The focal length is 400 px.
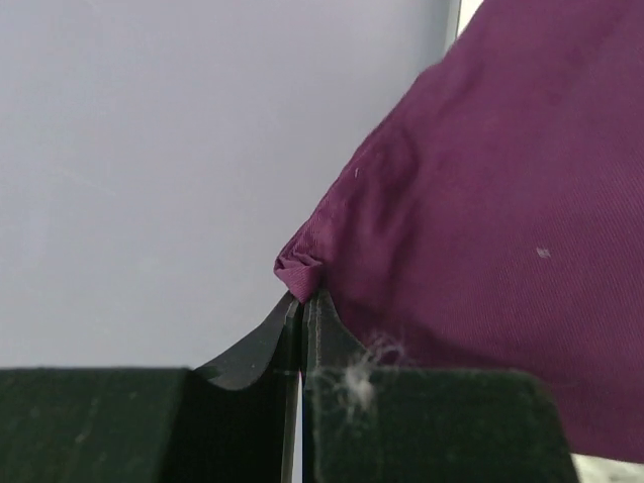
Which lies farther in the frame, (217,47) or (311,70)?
(311,70)

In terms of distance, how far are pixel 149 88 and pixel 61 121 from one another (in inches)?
1.98

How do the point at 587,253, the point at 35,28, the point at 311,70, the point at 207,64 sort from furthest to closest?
the point at 311,70 → the point at 207,64 → the point at 35,28 → the point at 587,253

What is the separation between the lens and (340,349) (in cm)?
8.6

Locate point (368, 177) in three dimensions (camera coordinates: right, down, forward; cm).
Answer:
(2.0, -2.8, 17.1)

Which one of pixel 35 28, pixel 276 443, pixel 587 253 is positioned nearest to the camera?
pixel 276 443

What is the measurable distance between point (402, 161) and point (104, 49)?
6.89 inches

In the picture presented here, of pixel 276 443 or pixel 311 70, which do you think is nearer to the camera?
pixel 276 443

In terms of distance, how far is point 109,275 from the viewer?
234 mm

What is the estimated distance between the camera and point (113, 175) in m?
0.228

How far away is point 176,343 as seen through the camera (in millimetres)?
262

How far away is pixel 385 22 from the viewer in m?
0.316

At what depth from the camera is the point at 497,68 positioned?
0.167m

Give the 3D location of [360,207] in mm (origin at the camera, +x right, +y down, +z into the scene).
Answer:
(16, -14, 169)

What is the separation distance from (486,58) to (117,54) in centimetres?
19.3

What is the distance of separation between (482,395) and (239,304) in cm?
26.3

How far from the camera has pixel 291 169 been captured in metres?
0.290

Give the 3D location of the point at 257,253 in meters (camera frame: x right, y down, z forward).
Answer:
(-0.046, 0.008, 0.285)

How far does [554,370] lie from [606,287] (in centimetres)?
3.2

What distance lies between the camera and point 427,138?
0.578ft

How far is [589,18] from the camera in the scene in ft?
0.496

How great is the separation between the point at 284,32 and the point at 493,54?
0.157 metres

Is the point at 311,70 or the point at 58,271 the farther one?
the point at 311,70
